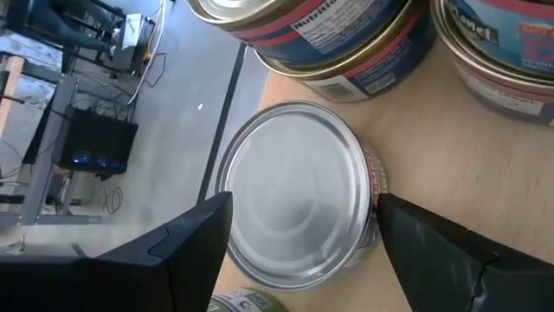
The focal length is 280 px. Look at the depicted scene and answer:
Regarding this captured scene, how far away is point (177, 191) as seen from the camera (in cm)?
179.4

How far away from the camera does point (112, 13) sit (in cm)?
241.5

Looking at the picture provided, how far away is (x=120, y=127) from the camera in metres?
2.209

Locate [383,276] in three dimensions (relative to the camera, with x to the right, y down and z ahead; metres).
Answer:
(0.047, 0.052, 0.124)

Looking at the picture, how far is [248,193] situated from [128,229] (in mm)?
2309

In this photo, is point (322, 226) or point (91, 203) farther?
point (91, 203)

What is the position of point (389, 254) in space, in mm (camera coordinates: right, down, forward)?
(38, 33, 97)

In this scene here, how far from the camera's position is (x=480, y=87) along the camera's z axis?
93 millimetres

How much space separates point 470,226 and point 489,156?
29 mm

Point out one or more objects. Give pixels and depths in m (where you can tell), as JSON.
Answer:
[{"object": "silver-lid tin", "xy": [299, 204], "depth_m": 0.113}, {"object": "red-label tins", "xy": [338, 40], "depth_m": 0.098}, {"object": "green-label tin", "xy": [242, 302]}]

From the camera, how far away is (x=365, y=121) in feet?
0.472

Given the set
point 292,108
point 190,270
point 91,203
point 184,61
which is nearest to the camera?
point 190,270

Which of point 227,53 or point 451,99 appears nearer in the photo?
point 451,99

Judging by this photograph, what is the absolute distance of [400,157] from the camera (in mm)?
131

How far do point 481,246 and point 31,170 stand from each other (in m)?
2.869

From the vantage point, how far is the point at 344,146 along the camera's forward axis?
106 millimetres

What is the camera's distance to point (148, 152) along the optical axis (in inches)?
82.74

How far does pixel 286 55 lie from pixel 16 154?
2.828 metres
